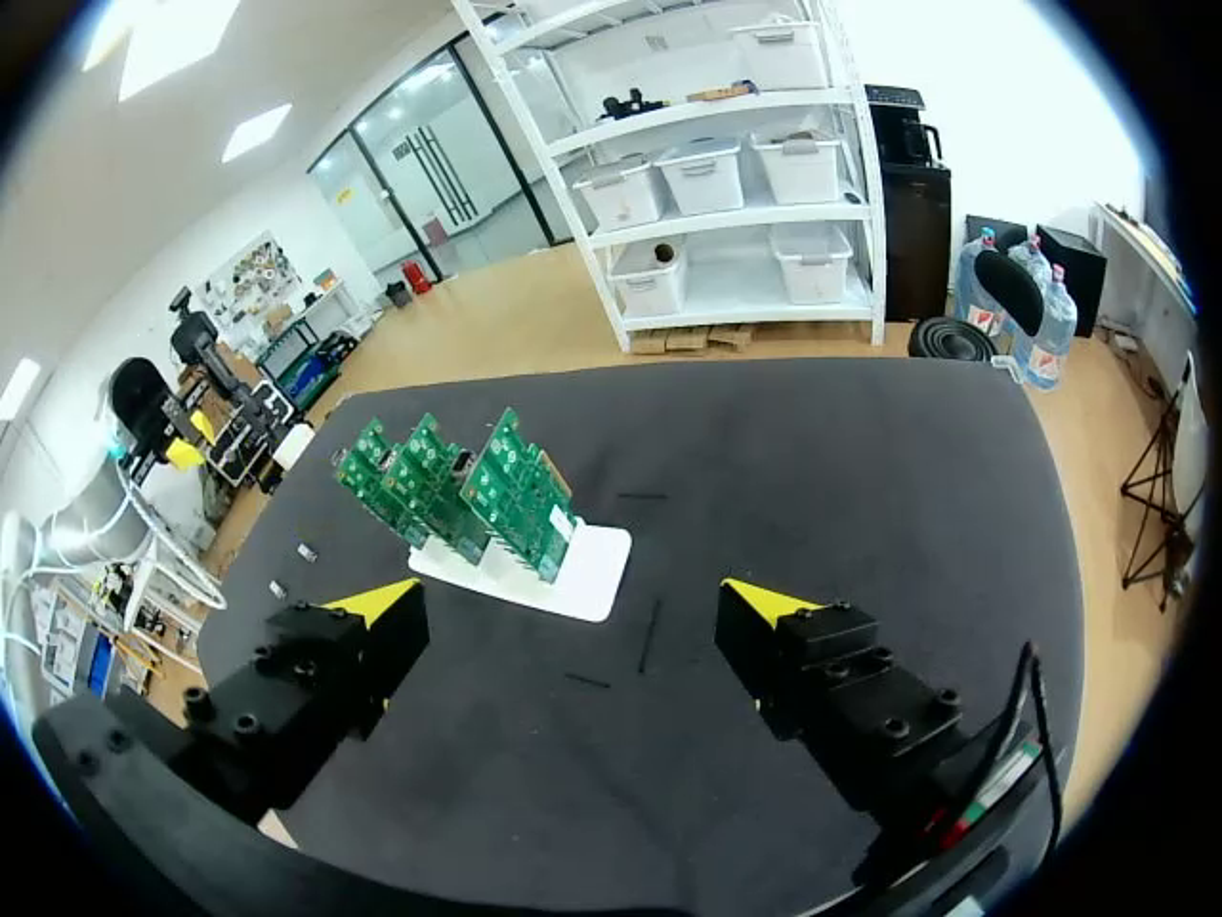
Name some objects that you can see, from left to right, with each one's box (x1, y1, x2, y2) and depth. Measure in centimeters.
green circuit board: [382, 413, 491, 564], 27.1 cm
red fire extinguisher: [403, 262, 432, 294], 390.7 cm
white plastic stand: [409, 520, 632, 623], 30.0 cm
white metal shelving unit: [453, 0, 886, 350], 156.7 cm
green circuit board: [462, 409, 577, 583], 24.2 cm
white plastic storage bin: [573, 155, 661, 229], 123.0 cm
white plastic storage bin: [609, 239, 687, 317], 146.3 cm
white plastic storage bin: [655, 138, 743, 216], 107.2 cm
white plastic storage bin: [750, 132, 840, 204], 91.5 cm
white plastic storage bin: [771, 224, 853, 304], 115.0 cm

